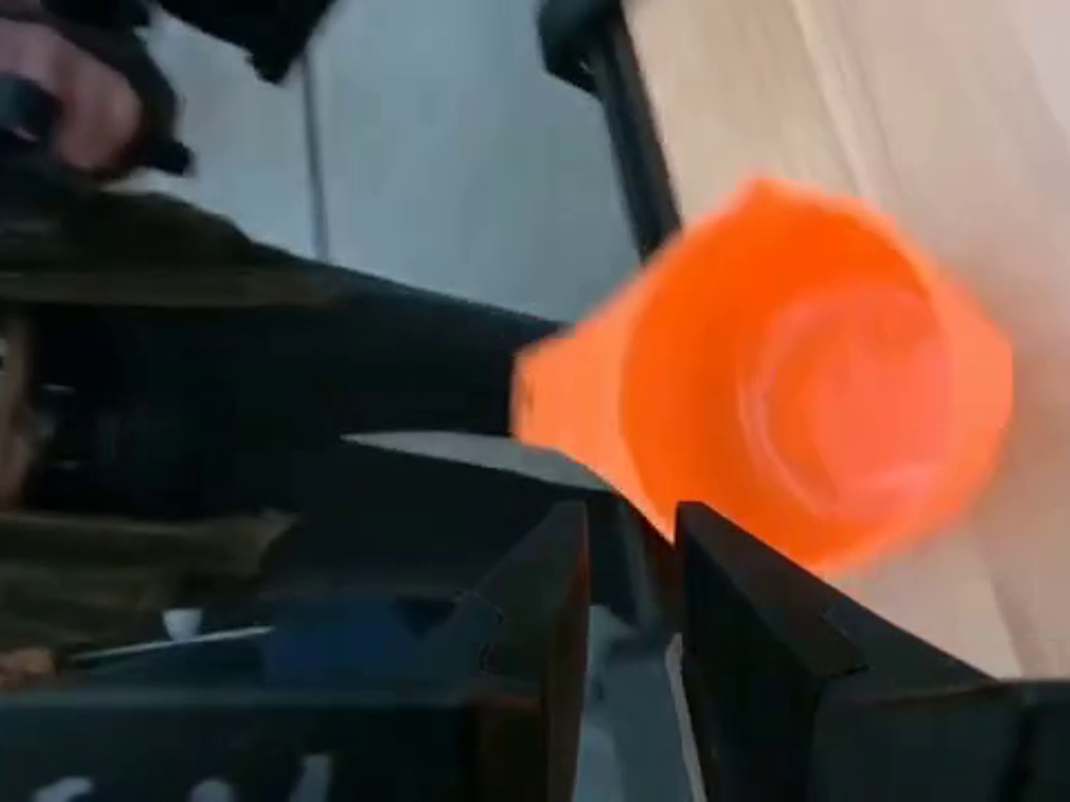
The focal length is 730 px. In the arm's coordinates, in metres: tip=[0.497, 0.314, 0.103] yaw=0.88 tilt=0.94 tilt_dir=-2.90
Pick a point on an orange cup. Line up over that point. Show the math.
Orange cup: pixel (776, 388)
Going straight down, the gripper lands at: (926, 518)
Offset right in the picture ≈ -0.038 m
Offset up in the picture ≈ 0.038 m
Picture right, in the arm's axes = (cos(yaw), sin(yaw)) = (cos(0.88), sin(0.88)) = (0.637, 0.771)
Picture up, in the arm's axes = (-sin(yaw), cos(yaw)) = (-0.771, 0.637)
Move = offset right × picture right + offset up × picture up = -0.038 × (0.637, 0.771) + 0.038 × (-0.771, 0.637) = (-0.054, -0.005) m
Target = tip + move = (0.497, 0.314) + (-0.054, -0.005) = (0.443, 0.309) m
Length of the move = √((-0.054)² + (-0.005)²) = 0.054 m
Already lined up (within 0.02 m)? 0.054 ≥ 0.02, so no
